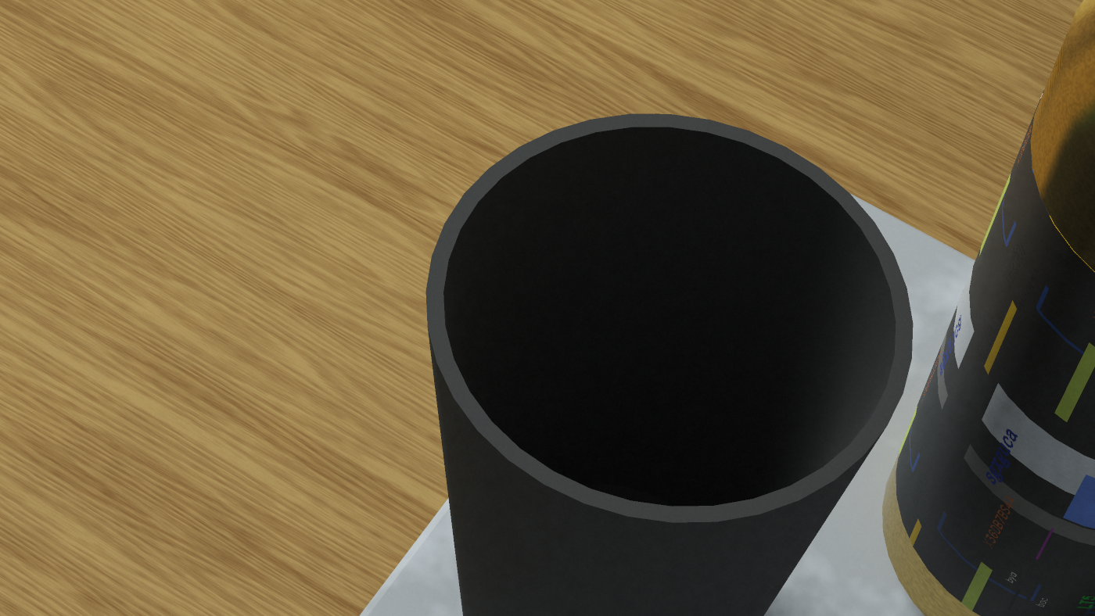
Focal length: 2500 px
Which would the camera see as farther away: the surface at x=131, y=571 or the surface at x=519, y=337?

the surface at x=131, y=571

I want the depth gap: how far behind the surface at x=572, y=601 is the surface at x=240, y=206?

104.4 centimetres

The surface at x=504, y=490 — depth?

41.9 centimetres

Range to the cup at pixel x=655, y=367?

49.9 centimetres

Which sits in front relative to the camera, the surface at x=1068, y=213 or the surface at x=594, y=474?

the surface at x=1068, y=213

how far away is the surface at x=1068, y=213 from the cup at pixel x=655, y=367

11.0 centimetres

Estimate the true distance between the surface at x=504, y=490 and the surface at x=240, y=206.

108.5 centimetres

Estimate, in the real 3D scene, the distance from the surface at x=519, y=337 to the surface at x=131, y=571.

90.5 centimetres

